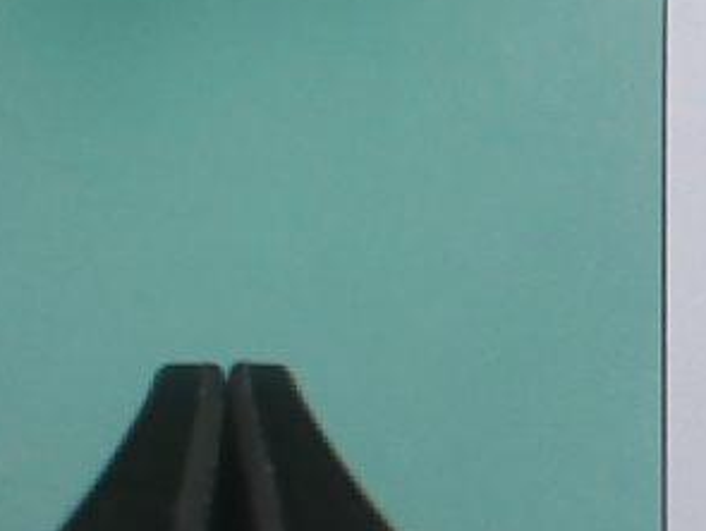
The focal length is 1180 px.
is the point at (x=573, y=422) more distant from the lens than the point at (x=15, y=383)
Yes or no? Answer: Yes.
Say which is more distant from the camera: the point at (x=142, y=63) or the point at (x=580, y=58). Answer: point at (x=580, y=58)
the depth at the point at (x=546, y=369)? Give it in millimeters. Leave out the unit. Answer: 510
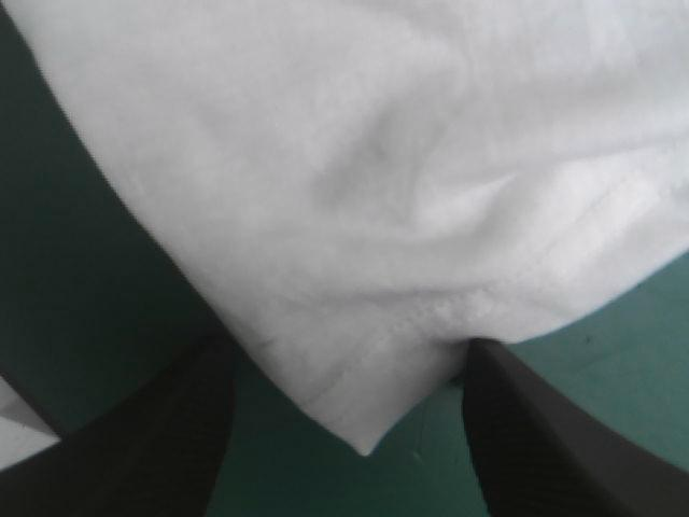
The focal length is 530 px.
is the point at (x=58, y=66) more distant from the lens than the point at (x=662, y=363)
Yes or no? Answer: No.
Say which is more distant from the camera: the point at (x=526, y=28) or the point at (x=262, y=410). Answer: point at (x=262, y=410)
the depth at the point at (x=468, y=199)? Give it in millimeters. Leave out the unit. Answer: 112
